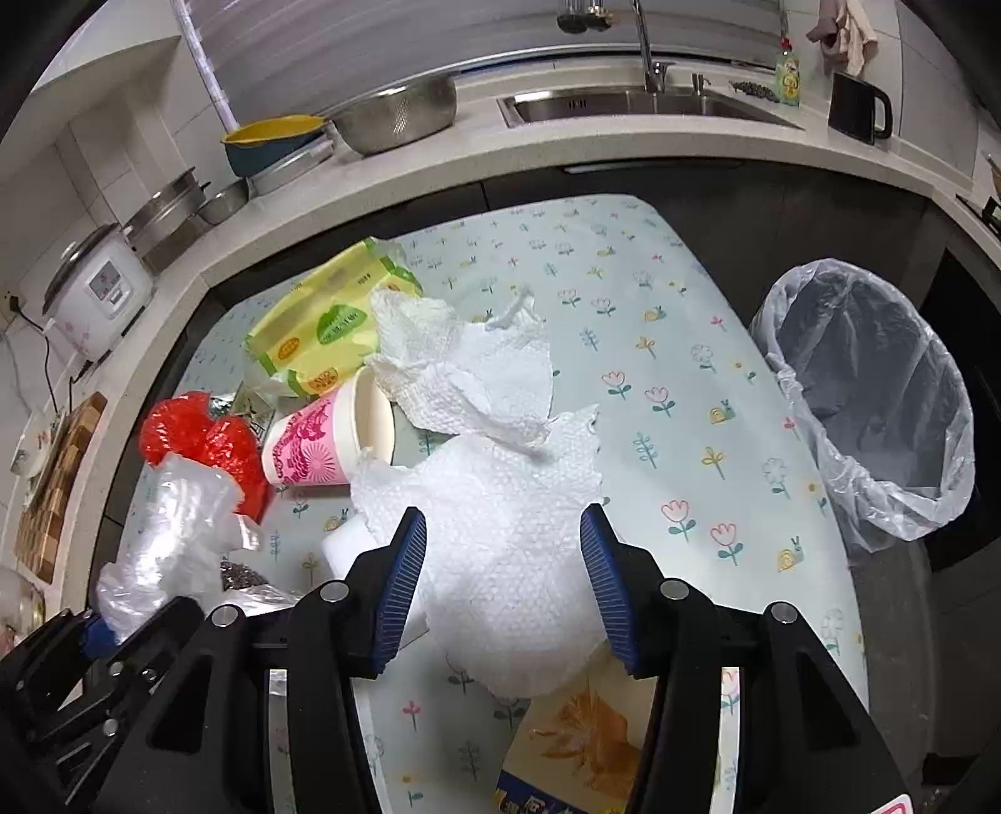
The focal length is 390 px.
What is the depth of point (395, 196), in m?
0.448
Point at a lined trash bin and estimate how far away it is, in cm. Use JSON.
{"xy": [825, 334], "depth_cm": 30.3}
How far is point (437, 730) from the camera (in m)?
0.149
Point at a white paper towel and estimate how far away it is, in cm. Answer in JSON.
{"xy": [457, 377], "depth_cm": 23.1}
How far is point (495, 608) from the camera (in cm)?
14.8
